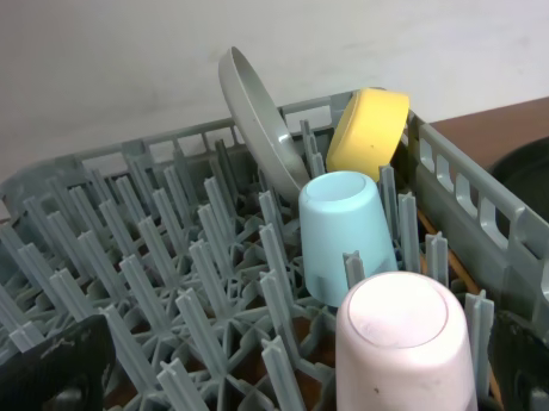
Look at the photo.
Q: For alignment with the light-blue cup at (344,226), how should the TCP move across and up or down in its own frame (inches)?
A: To center the light-blue cup at (344,226) on the tool axis, the gripper moves 1.1 in right and 2.4 in down.
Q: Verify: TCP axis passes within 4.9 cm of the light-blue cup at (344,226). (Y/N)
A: N
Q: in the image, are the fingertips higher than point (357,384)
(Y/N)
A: Y.
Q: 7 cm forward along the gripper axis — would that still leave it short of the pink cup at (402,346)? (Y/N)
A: N
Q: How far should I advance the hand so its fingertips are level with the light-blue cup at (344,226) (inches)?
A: 6.2 in forward.
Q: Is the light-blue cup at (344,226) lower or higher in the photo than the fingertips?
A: The light-blue cup at (344,226) is higher in the photo.
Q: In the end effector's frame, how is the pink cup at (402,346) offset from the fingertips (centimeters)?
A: The hand-frame displacement from the fingertips to the pink cup at (402,346) is 4.1 cm right, 5.3 cm down and 4.5 cm forward.
